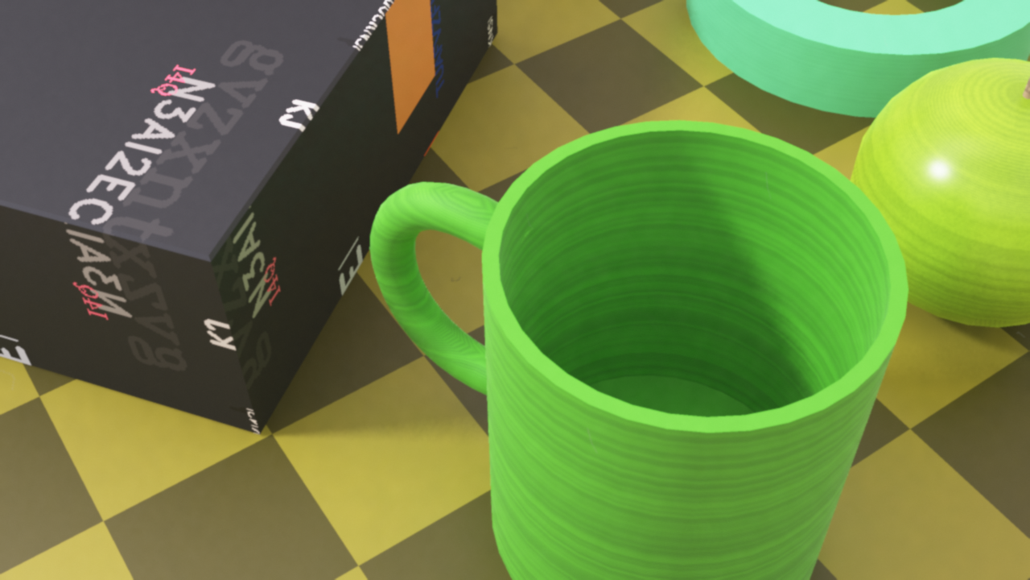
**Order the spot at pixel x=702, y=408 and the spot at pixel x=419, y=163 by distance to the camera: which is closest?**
The spot at pixel x=702, y=408

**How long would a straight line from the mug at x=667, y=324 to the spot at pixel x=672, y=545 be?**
7.6 cm

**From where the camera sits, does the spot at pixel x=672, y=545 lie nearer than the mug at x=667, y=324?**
Yep

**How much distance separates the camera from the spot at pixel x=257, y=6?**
30.3 cm

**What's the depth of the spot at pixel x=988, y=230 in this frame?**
27.4 cm

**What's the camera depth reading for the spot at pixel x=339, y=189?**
30.2 cm

